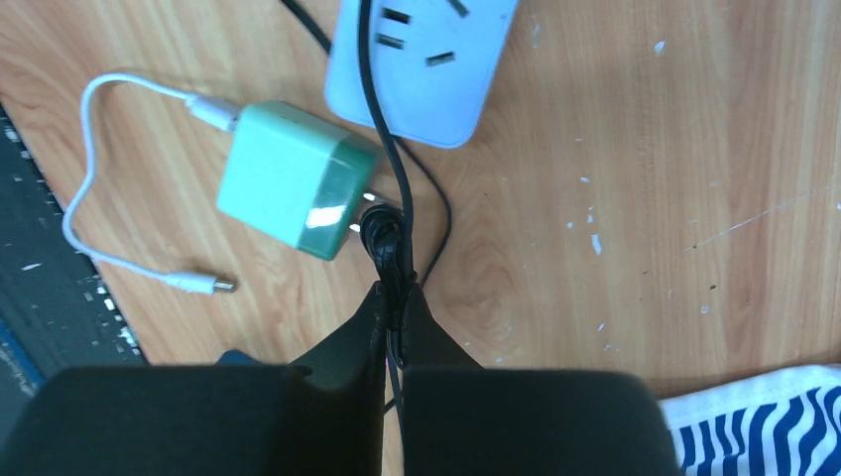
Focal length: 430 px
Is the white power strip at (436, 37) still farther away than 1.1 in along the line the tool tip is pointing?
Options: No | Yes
Yes
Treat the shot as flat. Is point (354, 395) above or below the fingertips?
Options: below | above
below
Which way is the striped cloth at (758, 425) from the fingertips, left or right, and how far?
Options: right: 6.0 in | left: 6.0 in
right: 6.0 in
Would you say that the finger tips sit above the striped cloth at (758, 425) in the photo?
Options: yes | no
yes
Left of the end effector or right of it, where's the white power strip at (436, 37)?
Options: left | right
right
